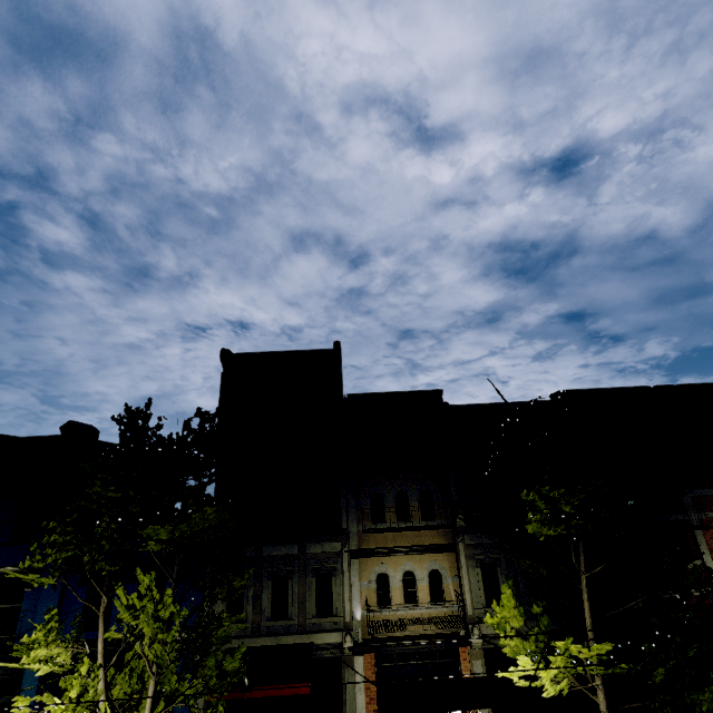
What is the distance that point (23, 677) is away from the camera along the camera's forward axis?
38.4 ft

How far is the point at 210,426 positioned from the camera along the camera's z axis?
13.9 metres

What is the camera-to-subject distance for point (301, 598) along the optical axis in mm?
12820

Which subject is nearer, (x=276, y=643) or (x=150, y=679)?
(x=150, y=679)

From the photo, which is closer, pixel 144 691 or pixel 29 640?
pixel 29 640

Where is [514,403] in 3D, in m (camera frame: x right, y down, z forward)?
(6.66, 2.00, 15.06)

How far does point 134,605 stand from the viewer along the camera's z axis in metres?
8.81

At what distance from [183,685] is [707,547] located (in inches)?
739

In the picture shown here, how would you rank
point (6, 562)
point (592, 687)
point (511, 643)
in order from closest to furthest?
point (511, 643), point (592, 687), point (6, 562)

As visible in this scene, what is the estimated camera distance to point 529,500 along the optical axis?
30.1ft

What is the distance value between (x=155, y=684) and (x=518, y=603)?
1027cm

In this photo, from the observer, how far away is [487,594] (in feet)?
42.6

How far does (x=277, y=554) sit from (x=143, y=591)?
15.1ft

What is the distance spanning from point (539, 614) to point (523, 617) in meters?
0.80

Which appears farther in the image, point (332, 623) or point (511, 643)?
point (332, 623)

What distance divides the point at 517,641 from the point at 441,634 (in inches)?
139

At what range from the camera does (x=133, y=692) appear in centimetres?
1000

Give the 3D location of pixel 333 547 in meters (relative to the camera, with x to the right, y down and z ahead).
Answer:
(-0.86, 7.21, 13.46)

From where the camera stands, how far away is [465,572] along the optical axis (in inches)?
514

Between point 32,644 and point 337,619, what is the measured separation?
8.61m

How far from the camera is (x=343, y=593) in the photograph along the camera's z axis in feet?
42.3

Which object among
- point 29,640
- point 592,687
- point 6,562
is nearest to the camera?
point 29,640

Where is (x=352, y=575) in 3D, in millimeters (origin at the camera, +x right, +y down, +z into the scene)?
(-144, 8084, 13164)
